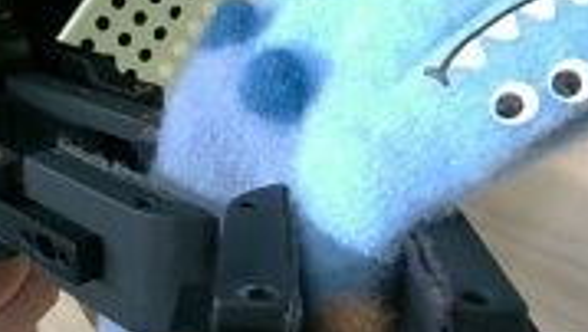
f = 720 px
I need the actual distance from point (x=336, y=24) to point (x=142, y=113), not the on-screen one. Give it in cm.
Approximately 7.9 centimeters.
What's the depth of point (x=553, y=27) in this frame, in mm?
82 millimeters.
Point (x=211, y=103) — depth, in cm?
Roughly 11.1 centimeters from the viewpoint.
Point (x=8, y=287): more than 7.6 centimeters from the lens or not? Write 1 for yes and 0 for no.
1
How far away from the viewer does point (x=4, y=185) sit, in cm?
13.0 centimeters from the camera.
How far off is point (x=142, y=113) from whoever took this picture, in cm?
About 16.8 centimeters from the camera.
